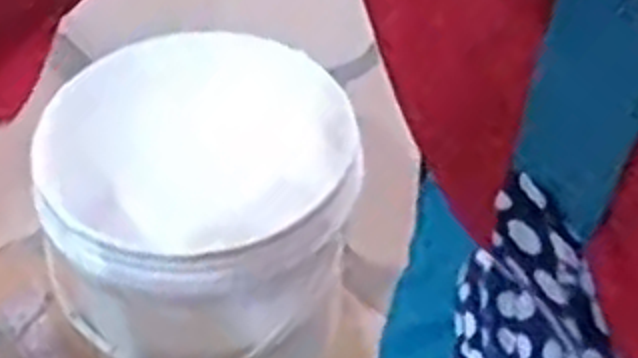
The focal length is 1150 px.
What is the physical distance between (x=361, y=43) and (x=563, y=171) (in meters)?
0.822

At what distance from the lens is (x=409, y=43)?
0.965 feet

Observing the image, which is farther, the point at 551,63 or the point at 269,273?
the point at 269,273

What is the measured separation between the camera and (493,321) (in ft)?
1.697

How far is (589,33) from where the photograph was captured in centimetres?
26.3

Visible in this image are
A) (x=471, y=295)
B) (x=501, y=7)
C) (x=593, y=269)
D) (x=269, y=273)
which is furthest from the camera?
(x=269, y=273)

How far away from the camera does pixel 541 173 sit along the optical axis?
0.299 meters

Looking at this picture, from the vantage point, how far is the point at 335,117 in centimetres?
79.9

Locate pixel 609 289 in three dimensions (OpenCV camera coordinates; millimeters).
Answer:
(73, 28, 301)

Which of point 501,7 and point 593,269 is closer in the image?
point 501,7

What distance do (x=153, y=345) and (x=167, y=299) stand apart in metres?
0.048

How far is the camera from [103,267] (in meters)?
0.695

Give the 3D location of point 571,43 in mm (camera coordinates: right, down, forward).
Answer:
(57, -31, 268)

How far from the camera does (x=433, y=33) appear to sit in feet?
0.947

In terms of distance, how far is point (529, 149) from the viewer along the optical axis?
11.69 inches

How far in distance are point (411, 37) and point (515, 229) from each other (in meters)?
0.066

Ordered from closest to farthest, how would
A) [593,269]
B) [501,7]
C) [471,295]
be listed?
[501,7] → [593,269] → [471,295]

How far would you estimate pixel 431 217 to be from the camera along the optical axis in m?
0.592

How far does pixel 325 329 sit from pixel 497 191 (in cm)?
54.6

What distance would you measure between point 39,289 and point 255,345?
0.744 feet

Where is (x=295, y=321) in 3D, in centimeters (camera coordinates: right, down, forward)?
(-1.6, 9.3, 75.5)
